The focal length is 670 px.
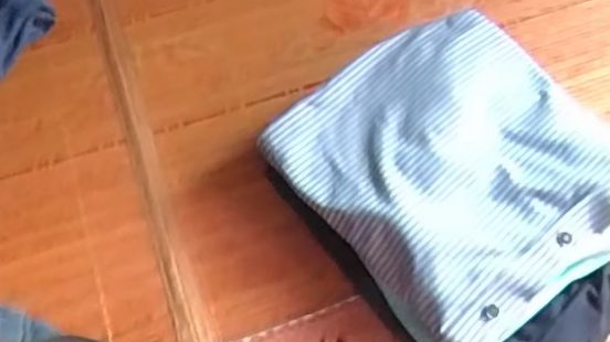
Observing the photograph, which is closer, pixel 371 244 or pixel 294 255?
pixel 371 244

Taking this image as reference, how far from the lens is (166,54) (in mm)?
662

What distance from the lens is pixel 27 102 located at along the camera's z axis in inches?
25.51

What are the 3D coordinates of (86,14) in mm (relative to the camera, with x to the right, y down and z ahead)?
(-223, -160, 683)

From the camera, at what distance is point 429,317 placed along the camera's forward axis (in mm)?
479

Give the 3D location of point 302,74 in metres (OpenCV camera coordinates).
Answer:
(-0.003, -0.094, 0.643)

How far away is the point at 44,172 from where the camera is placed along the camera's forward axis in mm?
610

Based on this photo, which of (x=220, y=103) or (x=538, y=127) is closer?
(x=538, y=127)

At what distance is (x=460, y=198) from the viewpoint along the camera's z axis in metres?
0.503

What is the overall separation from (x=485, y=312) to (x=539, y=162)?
0.127 metres

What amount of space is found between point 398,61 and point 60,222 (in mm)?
319

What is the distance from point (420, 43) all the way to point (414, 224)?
166 millimetres

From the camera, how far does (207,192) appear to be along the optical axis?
585mm

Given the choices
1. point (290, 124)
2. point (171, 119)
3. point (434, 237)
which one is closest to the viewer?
point (434, 237)

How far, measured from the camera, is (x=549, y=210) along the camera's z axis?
1.627ft

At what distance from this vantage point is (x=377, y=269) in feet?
1.665

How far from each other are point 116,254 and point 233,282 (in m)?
0.102

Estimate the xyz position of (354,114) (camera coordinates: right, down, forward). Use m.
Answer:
(0.040, -0.047, 0.544)

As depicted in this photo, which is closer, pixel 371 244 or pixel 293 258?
pixel 371 244

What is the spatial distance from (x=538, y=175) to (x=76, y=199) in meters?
0.388

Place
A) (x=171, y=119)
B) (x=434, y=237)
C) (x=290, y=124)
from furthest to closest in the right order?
(x=171, y=119) → (x=290, y=124) → (x=434, y=237)

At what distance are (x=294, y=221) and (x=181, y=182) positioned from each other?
0.108 m

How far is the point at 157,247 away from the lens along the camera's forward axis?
568 millimetres
